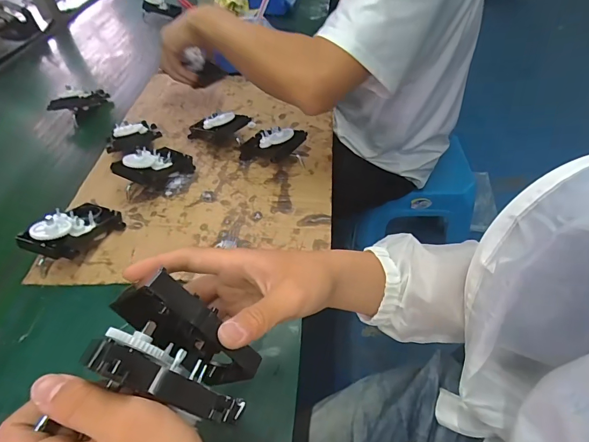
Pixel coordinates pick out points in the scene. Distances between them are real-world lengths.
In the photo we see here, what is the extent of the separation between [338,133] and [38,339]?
2.173 ft

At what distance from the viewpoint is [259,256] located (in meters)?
0.301

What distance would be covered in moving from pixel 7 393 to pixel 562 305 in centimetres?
53.0

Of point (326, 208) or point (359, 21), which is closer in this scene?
point (359, 21)

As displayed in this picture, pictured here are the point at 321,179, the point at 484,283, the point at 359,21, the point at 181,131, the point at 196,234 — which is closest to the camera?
the point at 484,283

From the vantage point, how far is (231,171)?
1.965ft

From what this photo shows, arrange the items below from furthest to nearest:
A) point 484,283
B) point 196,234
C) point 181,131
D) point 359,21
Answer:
point 181,131, point 196,234, point 359,21, point 484,283

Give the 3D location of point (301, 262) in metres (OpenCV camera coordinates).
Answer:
(0.007, 0.034, 0.309)

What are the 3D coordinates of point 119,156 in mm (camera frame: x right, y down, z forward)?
(-276, -104, 606)

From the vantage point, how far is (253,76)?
525 millimetres

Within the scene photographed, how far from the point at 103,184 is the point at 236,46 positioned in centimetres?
29.8

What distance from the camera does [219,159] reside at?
62.4 centimetres

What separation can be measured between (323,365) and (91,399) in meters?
1.019

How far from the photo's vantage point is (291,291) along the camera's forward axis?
27.8 cm

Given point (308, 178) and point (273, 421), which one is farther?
point (308, 178)

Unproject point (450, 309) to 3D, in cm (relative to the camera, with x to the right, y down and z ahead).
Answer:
(15.9, 9.0, 36.8)

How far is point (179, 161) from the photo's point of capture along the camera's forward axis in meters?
0.601

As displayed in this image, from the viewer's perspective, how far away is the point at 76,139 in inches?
29.37

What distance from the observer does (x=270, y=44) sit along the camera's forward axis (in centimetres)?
50.8

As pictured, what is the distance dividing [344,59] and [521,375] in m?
0.418

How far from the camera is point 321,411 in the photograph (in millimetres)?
507

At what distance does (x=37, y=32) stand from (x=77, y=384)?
1.253 meters

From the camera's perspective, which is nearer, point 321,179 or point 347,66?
point 347,66
